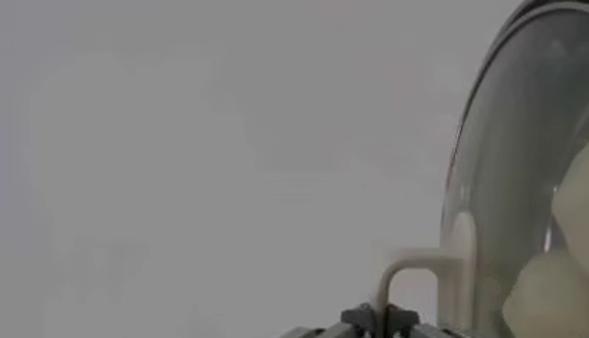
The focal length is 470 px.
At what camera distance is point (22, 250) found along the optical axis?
0.54 meters

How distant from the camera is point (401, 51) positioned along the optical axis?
51.8 cm

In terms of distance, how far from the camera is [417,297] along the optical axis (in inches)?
19.47

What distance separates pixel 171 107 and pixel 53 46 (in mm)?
146

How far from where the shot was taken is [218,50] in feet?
1.76

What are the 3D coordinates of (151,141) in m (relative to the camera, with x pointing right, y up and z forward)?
(-0.154, 0.029, 0.537)

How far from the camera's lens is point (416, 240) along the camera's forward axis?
50.0 cm

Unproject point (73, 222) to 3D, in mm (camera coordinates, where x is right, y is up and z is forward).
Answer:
(-239, -60, 539)

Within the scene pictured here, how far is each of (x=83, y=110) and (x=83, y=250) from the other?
15.4 cm

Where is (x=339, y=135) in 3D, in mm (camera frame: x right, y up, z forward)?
(50, 36, 516)

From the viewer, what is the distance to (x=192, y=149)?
53.2 cm

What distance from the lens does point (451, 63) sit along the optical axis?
0.51 meters

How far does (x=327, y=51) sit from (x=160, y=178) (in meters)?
0.23

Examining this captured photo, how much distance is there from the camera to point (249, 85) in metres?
0.53

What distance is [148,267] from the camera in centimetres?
52.6

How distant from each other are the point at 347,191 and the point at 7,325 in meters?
0.40

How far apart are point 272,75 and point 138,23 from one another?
15.8cm

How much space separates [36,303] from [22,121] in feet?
0.65
